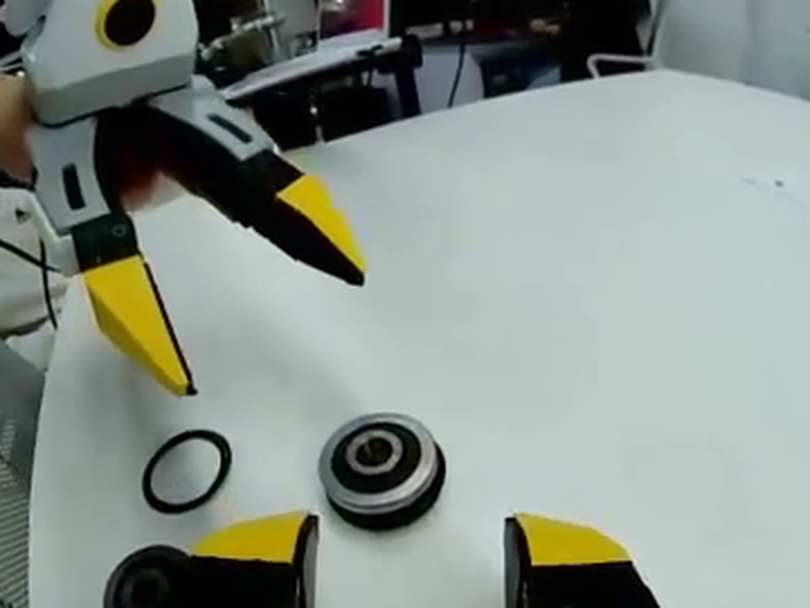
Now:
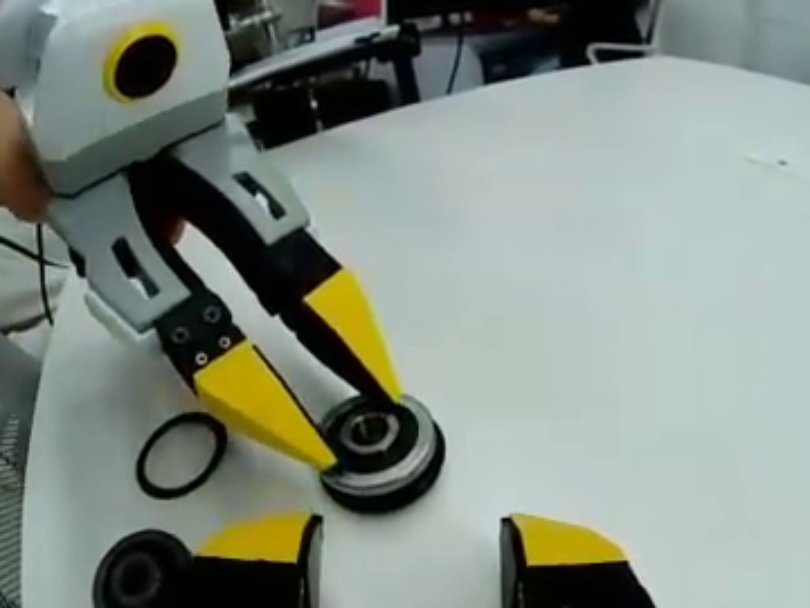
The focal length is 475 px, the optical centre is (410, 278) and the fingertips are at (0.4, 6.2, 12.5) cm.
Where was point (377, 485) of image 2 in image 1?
[381, 505]
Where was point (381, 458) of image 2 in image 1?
[385, 479]
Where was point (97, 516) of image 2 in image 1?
[104, 528]
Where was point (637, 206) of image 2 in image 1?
[636, 226]
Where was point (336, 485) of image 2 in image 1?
[339, 502]
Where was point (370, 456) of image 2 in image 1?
[374, 476]
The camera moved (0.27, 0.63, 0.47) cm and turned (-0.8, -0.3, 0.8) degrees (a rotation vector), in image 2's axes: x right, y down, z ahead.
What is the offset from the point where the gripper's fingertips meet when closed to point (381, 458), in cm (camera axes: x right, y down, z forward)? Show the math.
In image 1: (385, 479)
Lens distortion: too large to triangulate
Depth by eye ≈ 14.2 cm
Right of the camera ≈ -0.9 cm
Down from the camera ≈ 5.7 cm
From the fingertips = (right, down, depth) - fingertips = (-0.9, 5.7, 14.2) - (0.4, 6.2, 12.5) = (-1.3, -0.5, 1.7) cm
Is that point where the fingertips would close? no
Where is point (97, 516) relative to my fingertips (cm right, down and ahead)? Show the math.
In image 1: (104, 528)
Lens distortion: too large to triangulate
Depth by eye ≈ 14.7 cm
Right of the camera ≈ -12.9 cm
Down from the camera ≈ 9.9 cm
From the fingertips = (right, down, depth) - fingertips = (-12.9, 9.9, 14.7) - (0.4, 6.2, 12.5) = (-13.3, 3.7, 2.2) cm
Is that point where the fingertips would close? no
